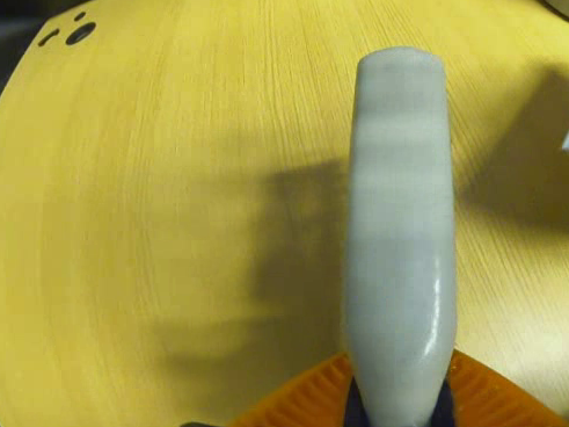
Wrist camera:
Operator: Estimate depth: pixel (428, 27). Reply in plain English.
Robot: It's 29.7 centimeters away.
Operator: In this picture, how far from the camera is pixel (162, 79)? Reply in plain English.
Robot: It's about 33.1 centimeters away.
Operator: closer one? pixel (525, 295) / pixel (254, 205)
Reply in plain English.
Robot: The nearer one is pixel (525, 295).
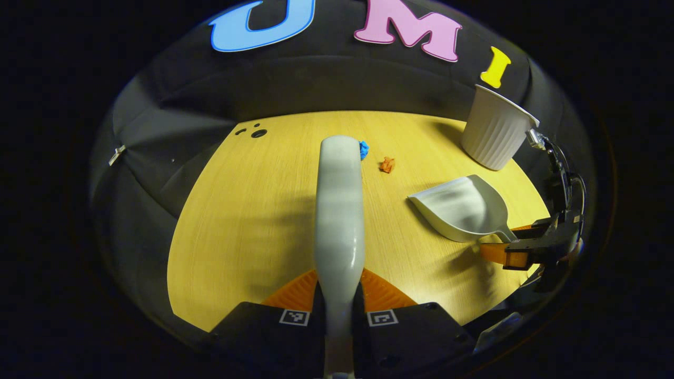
Operator: Estimate depth: pixel (441, 155). Reply in plain English.
Robot: It's 40.6 centimeters away.
Operator: In this picture, how far from the camera is pixel (430, 235)? Reply in plain English.
Robot: It's about 25.9 centimeters away.
Operator: closer one? pixel (396, 231) / pixel (426, 276)
Reply in plain English.
Robot: The nearer one is pixel (426, 276).
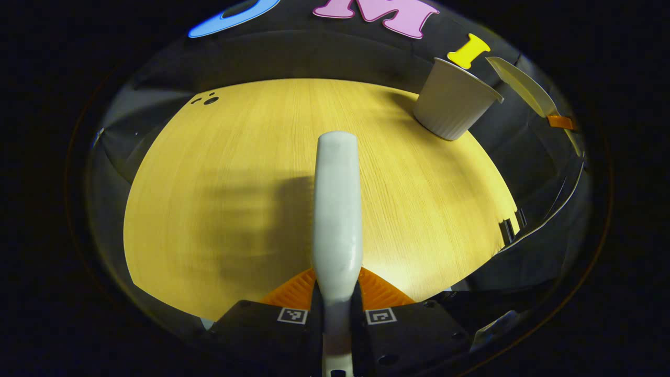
Operator: Estimate depth: pixel (365, 310). Reply in plain English.
Robot: It's 7.1 centimeters away.
Operator: In this picture, how far from the camera is pixel (215, 145)? Reply in plain English.
Robot: It's about 25.6 centimeters away.
Operator: closer one? pixel (239, 136) / pixel (416, 136)
Reply in plain English.
Robot: The nearer one is pixel (239, 136).
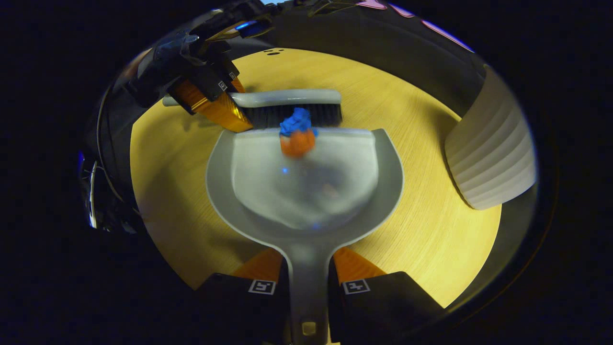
Operator: Estimate depth: pixel (243, 158). Reply in plain English.
Robot: It's 18.0 centimeters away.
Operator: In this picture, how far from the camera is pixel (327, 207)? Reply in plain English.
Robot: It's about 15.7 centimeters away.
Operator: closer one? pixel (282, 243) / pixel (311, 197)
Reply in plain English.
Robot: The nearer one is pixel (282, 243).
